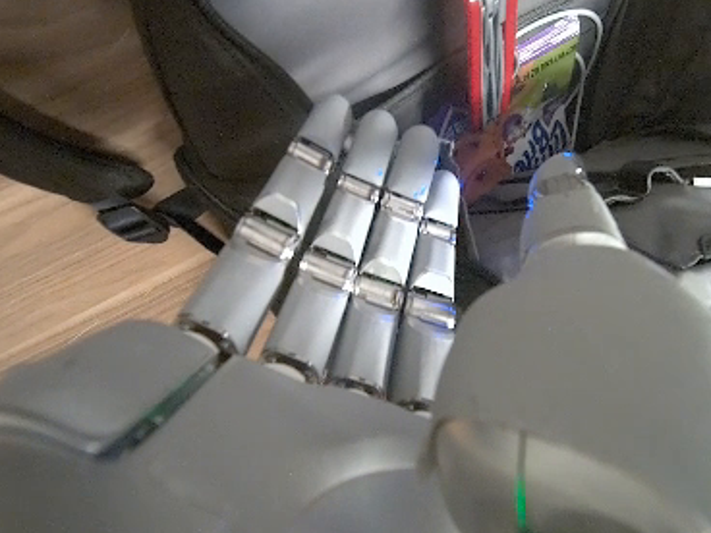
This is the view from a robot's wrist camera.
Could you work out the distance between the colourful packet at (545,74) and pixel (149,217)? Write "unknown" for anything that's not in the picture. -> About 11.6in, straight-line.
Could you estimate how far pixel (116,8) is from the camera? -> Around 9.3in.
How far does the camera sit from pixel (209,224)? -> The camera is 14.2in from pixel (209,224).
